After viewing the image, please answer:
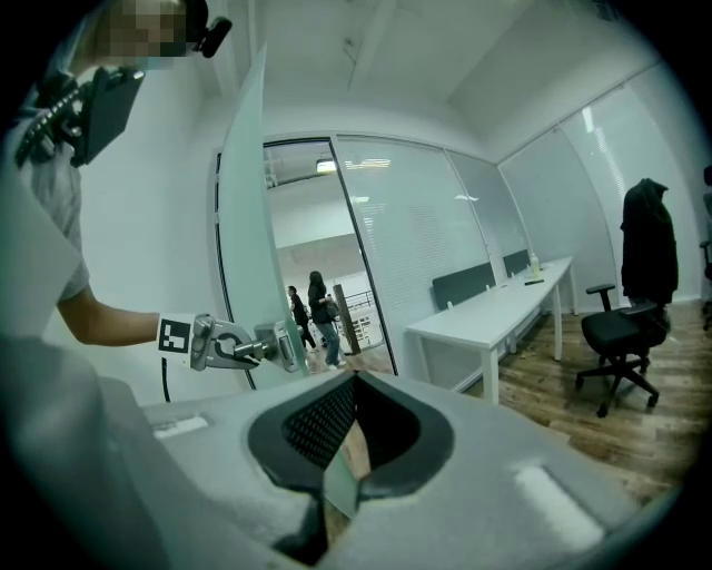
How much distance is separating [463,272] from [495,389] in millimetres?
906

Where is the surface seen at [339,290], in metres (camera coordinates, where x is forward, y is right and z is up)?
(2.706, -0.326, -0.106)

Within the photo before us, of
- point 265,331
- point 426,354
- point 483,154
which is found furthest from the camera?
point 483,154

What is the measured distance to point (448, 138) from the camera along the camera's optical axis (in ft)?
4.895

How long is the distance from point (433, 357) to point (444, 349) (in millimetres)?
114

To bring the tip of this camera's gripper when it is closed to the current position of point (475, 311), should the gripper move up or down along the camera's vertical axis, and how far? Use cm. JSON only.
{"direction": "down", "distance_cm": 11.2}

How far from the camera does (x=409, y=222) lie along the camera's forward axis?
46.29 inches

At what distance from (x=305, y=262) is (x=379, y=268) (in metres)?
1.965

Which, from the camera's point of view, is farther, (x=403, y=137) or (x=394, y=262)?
(x=403, y=137)

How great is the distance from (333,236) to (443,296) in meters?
2.057

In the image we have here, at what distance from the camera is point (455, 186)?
1.387 meters

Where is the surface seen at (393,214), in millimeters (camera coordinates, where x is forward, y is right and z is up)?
(1146, 239, 498)

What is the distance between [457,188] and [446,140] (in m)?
0.726

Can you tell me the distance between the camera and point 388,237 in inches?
43.76

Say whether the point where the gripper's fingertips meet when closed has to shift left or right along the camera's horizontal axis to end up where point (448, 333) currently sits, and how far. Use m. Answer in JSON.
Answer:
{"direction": "right", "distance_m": 0.427}

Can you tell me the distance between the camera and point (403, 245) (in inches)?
44.72

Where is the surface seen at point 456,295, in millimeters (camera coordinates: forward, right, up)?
(1163, 728, -91)

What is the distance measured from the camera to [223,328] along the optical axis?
0.266m

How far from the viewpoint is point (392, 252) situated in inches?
43.49

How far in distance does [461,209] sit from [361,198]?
97.9 centimetres

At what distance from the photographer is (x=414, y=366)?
1053 mm

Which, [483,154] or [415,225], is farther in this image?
[483,154]

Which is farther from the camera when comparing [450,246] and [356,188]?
[450,246]

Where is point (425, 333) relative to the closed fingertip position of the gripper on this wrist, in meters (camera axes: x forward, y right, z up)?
(0.759, 0.366, -0.221)

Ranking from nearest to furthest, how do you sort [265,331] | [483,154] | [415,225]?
[265,331]
[415,225]
[483,154]

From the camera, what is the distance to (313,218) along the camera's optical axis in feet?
8.537

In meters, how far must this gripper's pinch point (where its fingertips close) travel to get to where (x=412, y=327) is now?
0.979
